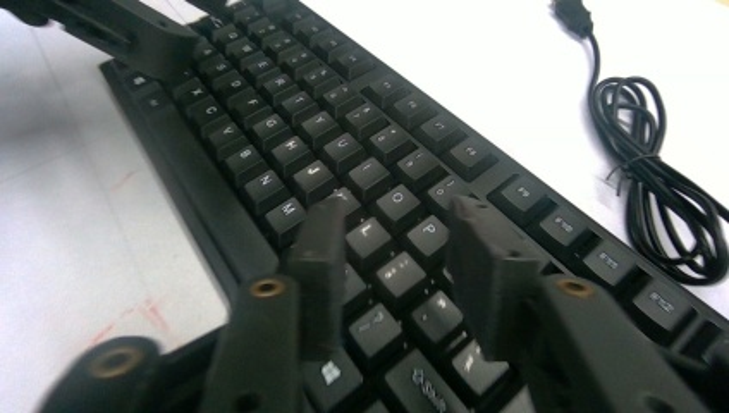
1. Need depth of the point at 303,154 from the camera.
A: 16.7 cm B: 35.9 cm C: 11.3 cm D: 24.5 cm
A
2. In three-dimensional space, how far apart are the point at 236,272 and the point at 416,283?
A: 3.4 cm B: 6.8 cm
B
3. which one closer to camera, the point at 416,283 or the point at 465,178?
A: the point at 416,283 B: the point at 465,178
A
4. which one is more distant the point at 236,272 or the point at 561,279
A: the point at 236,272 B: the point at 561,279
A
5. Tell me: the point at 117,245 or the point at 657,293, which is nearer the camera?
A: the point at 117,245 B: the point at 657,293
B
